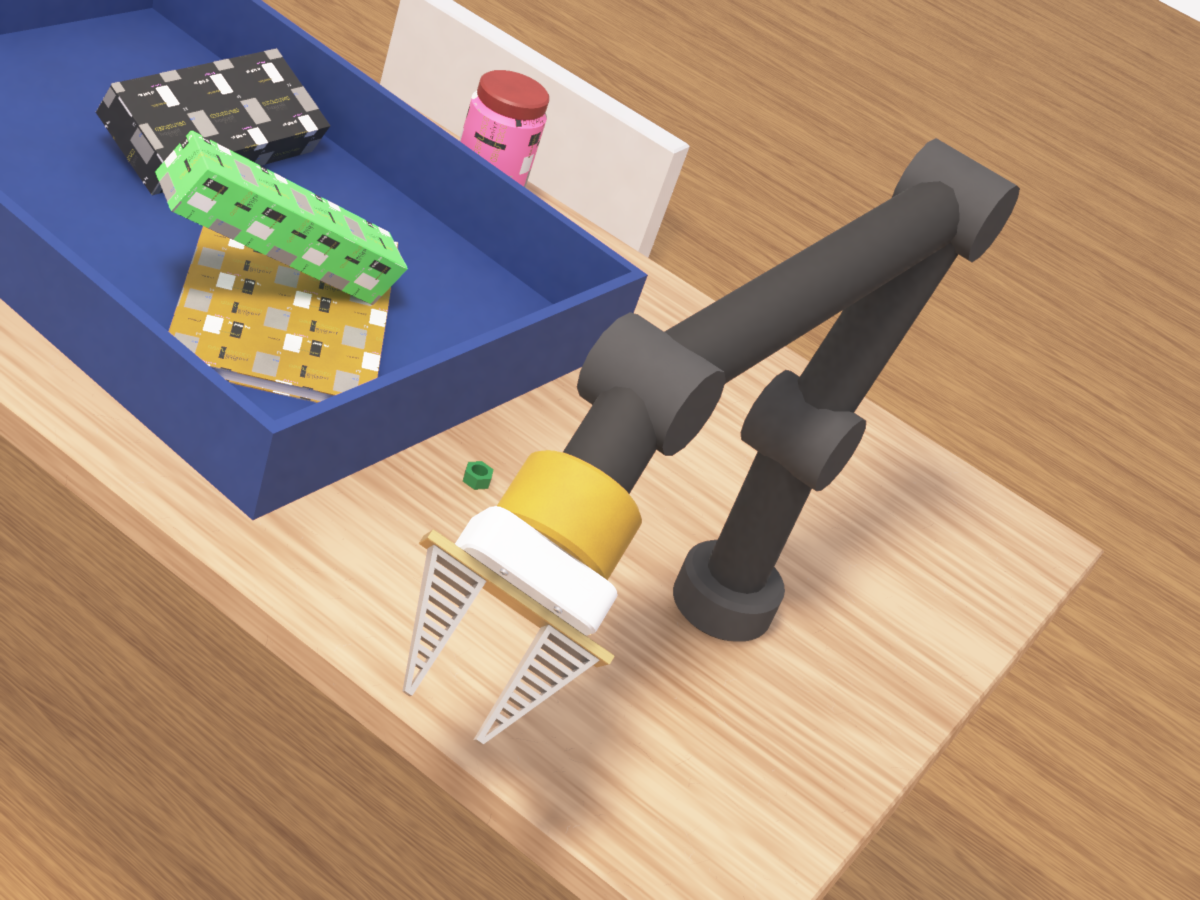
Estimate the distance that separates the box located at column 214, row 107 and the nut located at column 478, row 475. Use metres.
0.43 meters
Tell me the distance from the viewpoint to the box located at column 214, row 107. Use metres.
1.44 meters
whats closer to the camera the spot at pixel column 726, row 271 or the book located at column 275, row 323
The book located at column 275, row 323
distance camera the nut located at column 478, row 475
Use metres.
1.24 meters
